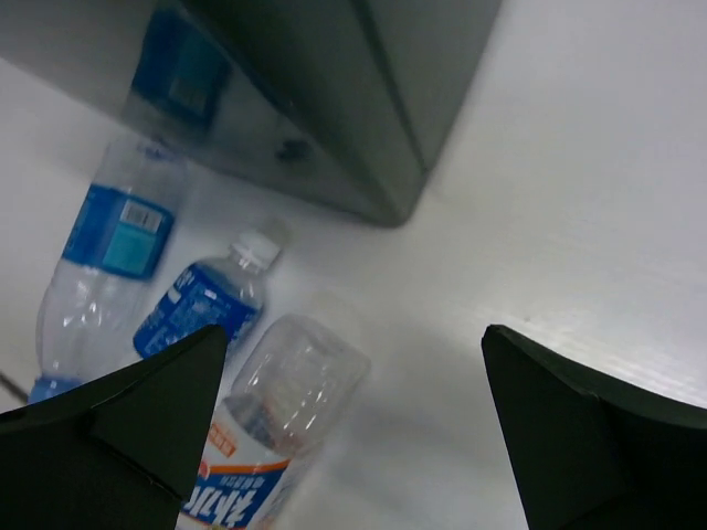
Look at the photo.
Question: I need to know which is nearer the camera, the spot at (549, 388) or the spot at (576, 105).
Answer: The spot at (549, 388)

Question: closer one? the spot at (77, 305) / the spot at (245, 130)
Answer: The spot at (245, 130)

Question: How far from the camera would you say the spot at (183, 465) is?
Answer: 11.2cm

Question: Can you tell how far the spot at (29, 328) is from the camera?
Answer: 40.3cm

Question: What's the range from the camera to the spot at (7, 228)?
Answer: 43.7cm

